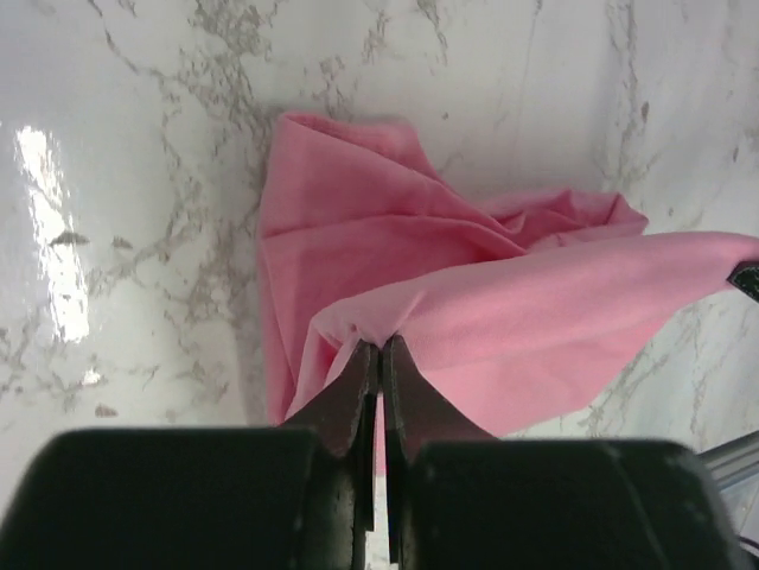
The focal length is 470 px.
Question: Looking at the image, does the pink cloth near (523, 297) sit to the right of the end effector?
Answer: yep

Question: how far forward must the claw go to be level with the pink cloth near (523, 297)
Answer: About 34 mm, forward only.

